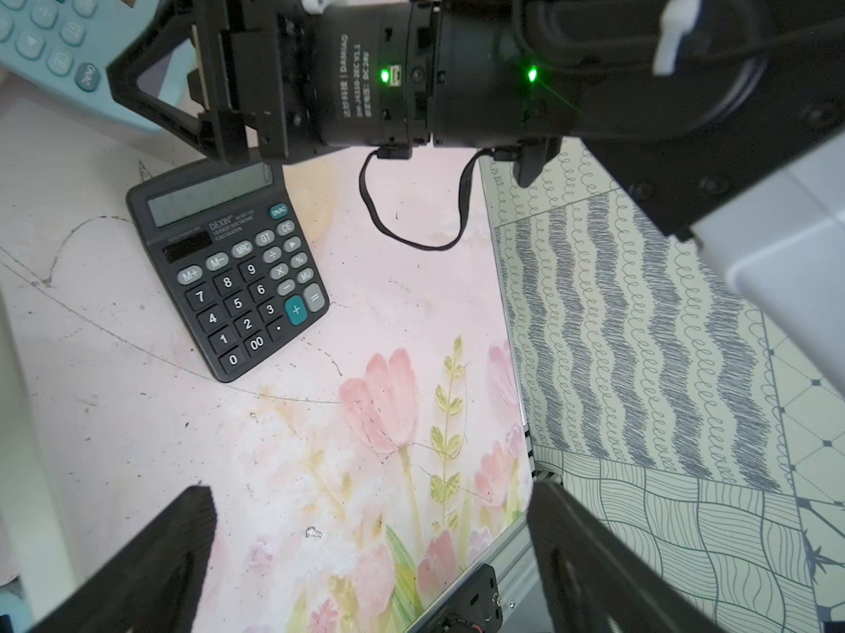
With the camera looking straight north, which compass direction, west or east, leads from the black calculator @ (216, 222) toward the blue calculator @ (52, 28)?
A: east B: west

B

Someone meant to say 'the right one' of the black calculator @ (216, 222) and the blue calculator @ (52, 28), as the camera sees them, but said 'the left one' by mistake. Which did they intend, the black calculator @ (216, 222) or the blue calculator @ (52, 28)?
A: the blue calculator B: the black calculator

B

If you swept your eyes down from the top edge of the picture, which of the blue calculator @ (52, 28) or the black calculator @ (216, 222) would you come to first?
A: the blue calculator B: the black calculator

A

